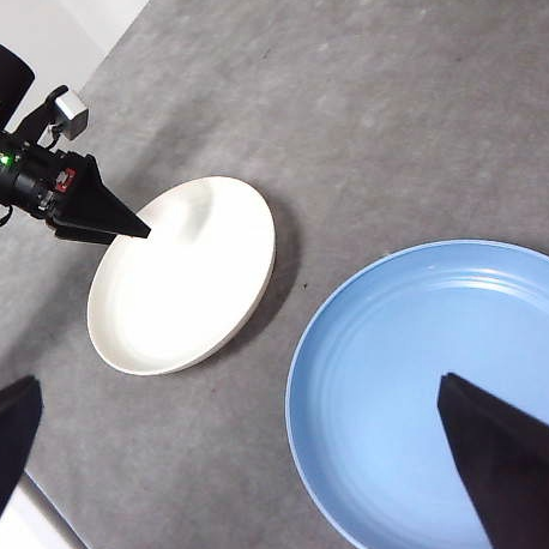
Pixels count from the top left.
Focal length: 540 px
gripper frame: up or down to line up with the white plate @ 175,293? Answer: Down
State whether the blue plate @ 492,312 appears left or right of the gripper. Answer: Right
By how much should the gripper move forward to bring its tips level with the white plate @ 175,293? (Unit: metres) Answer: 0.338 metres
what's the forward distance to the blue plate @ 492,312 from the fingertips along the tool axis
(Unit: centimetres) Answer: 20.0 centimetres
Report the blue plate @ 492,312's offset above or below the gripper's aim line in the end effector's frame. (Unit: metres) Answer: Down: 0.080 metres
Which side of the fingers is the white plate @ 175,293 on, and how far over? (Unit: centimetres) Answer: Left: 5.8 centimetres
